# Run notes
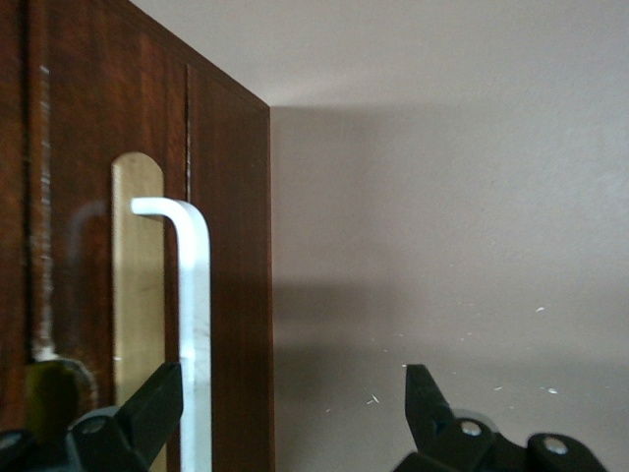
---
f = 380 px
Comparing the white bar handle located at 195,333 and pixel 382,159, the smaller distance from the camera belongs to the white bar handle located at 195,333.
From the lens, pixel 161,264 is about 19.5 cm away.
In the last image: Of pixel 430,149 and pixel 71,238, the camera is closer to pixel 71,238.
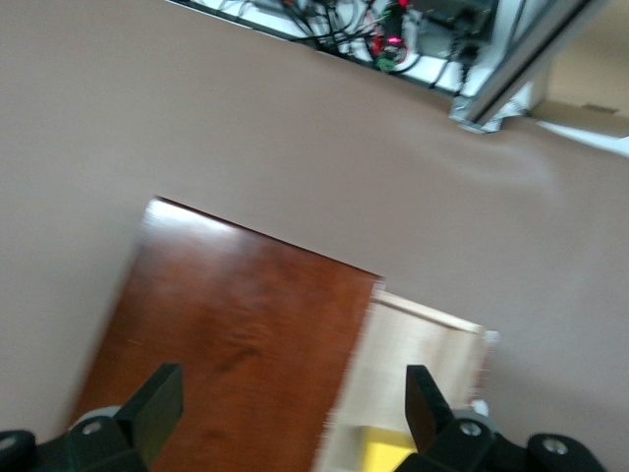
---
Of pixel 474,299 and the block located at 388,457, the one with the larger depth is pixel 474,299.
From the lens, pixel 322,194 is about 62.5 cm away.
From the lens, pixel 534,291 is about 59.7 cm away.
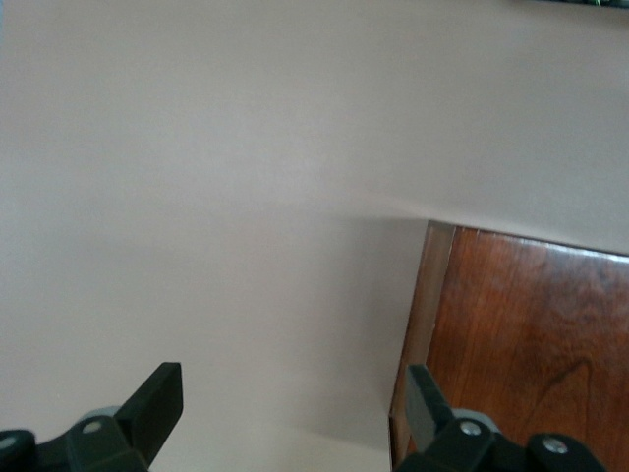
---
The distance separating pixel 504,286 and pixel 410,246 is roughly 22.9 cm.
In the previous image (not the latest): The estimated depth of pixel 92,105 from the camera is 65.5 cm.
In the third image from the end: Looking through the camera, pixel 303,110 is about 30.9 cm away.
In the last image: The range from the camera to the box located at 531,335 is 40.4 cm.
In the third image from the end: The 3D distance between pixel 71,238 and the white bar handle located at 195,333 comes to 6.3 cm.
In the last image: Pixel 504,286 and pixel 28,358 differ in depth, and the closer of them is pixel 504,286.
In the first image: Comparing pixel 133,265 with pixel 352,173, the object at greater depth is pixel 352,173.
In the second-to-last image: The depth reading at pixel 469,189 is 62.1 cm.
